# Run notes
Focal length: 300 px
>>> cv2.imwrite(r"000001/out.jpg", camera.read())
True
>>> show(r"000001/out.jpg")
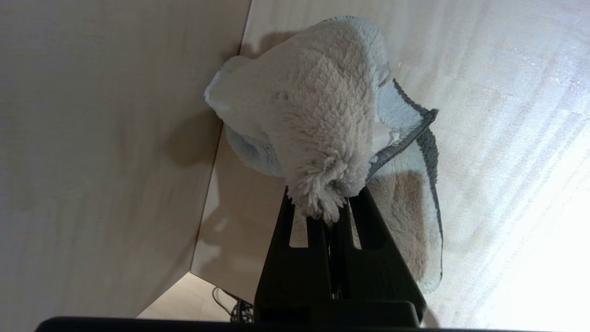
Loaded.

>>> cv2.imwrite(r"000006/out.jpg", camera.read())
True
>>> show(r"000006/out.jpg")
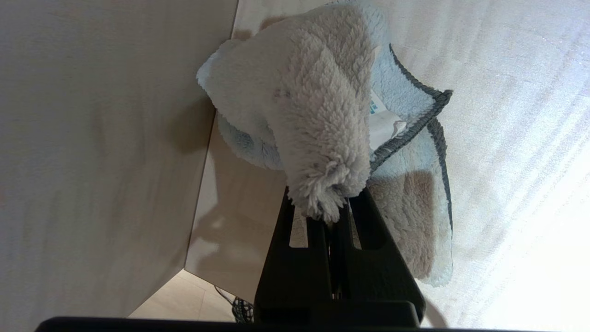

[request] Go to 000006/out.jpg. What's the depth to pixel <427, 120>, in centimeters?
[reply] 14.4
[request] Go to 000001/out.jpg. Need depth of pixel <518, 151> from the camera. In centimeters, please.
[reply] 15.9
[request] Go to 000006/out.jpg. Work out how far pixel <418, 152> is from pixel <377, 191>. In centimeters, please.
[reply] 2.8
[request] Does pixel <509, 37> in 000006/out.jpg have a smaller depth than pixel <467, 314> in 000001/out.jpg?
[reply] Yes
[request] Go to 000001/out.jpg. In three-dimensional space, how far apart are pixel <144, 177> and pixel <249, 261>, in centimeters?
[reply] 10.4
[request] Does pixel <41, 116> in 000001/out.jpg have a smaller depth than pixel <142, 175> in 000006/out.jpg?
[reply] Yes
